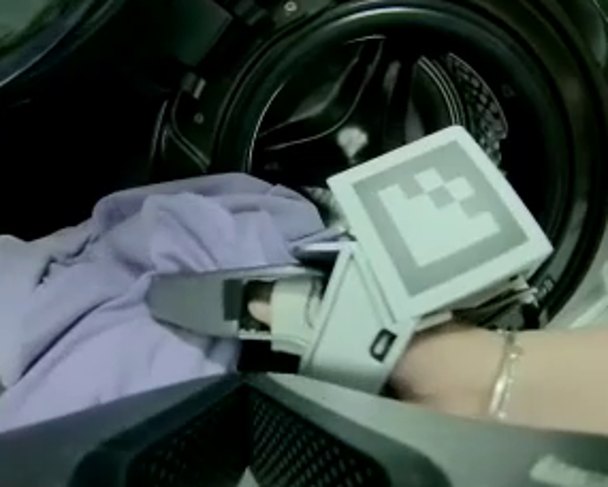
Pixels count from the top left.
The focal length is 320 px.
What depth would a depth sensor at the camera report for point (x=417, y=225)?
Point (x=417, y=225) sits about 4.8 inches away.
How far is point (x=530, y=259) from me, looking through this camera?
About 4.3 inches.
Is the separation between point (x=289, y=325) and the camera under 3 inches? Reply YES or NO.
NO
